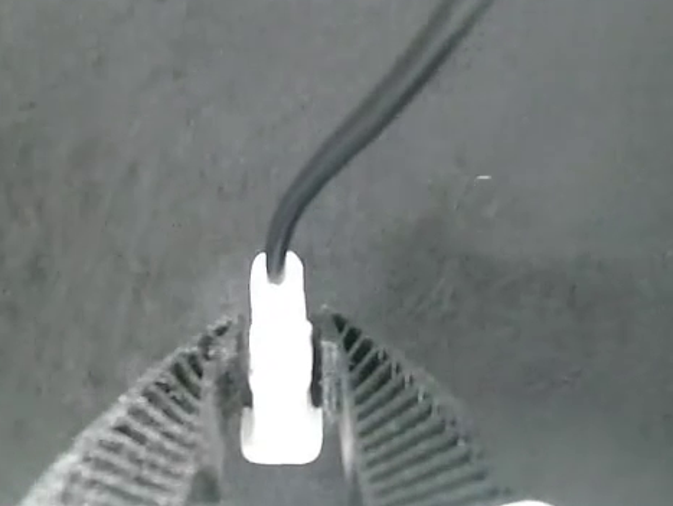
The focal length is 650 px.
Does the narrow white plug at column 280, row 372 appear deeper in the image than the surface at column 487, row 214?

no

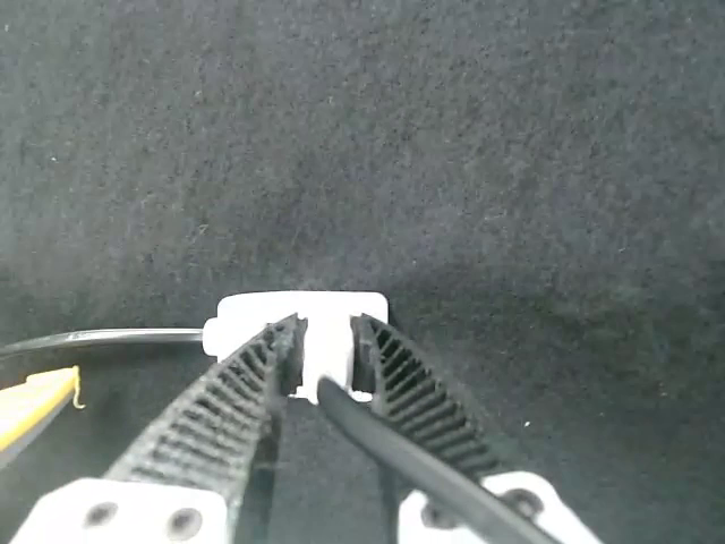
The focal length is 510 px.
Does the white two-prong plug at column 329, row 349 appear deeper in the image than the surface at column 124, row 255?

no

